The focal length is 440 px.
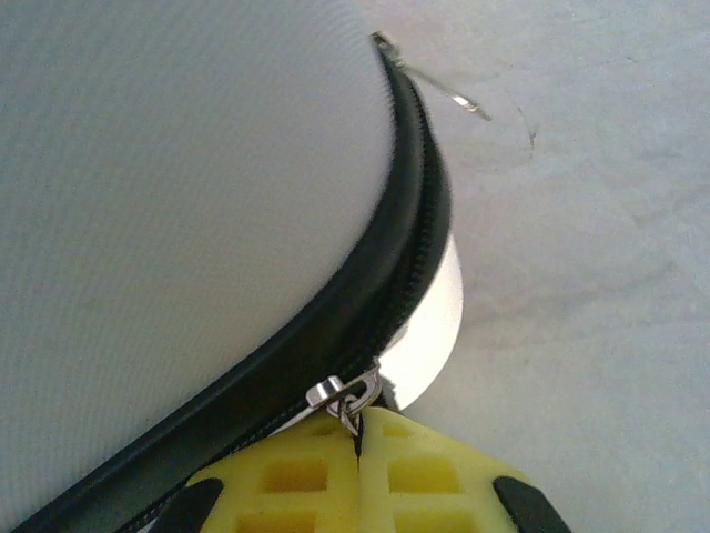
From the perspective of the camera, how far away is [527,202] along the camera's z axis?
7.77 inches

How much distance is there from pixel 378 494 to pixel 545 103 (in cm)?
21.8

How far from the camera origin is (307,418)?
0.274 feet

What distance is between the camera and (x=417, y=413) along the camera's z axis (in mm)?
173

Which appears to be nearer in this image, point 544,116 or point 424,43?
point 544,116

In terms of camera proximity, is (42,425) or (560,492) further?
(560,492)

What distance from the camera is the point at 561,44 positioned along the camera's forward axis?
233mm

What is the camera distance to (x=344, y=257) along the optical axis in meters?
0.080

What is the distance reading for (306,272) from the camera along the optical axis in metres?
0.077

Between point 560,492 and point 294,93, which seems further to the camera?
point 560,492

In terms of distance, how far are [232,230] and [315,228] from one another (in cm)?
1.5

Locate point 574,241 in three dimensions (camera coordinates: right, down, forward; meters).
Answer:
(0.093, -0.011, 0.181)

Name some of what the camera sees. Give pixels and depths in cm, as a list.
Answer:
- luggage (166, 167): 5.8 cm

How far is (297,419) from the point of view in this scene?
0.084 metres

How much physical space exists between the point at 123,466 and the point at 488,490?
0.189ft

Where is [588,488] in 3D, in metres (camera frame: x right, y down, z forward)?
(0.078, 0.072, 0.141)

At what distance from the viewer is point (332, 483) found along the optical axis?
0.063m

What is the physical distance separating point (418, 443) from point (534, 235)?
0.140 meters
